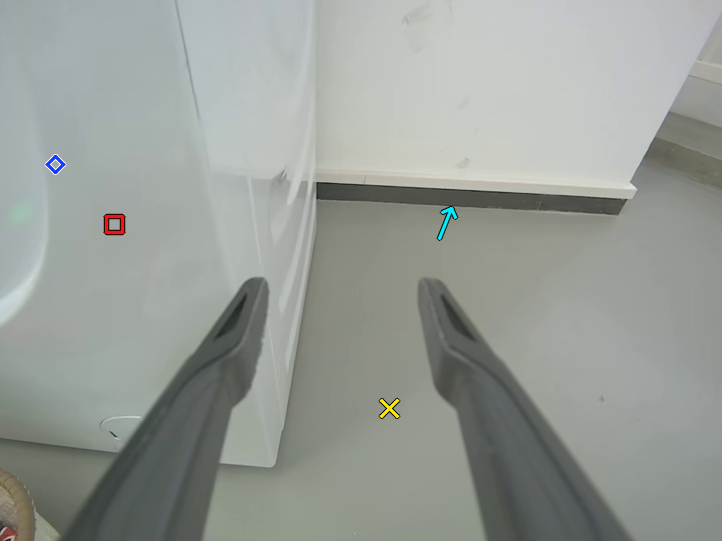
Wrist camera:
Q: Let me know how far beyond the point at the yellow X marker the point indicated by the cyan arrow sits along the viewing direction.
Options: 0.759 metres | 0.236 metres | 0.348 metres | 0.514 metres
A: 0.348 metres
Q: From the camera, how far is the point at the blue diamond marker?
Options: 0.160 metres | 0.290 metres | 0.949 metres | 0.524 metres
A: 0.160 metres
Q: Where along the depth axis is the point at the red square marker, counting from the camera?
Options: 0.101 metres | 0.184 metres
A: 0.184 metres
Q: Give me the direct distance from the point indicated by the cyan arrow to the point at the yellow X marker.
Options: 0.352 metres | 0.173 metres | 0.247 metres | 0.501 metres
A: 0.501 metres
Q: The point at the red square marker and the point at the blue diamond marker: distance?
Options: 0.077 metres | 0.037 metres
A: 0.037 metres
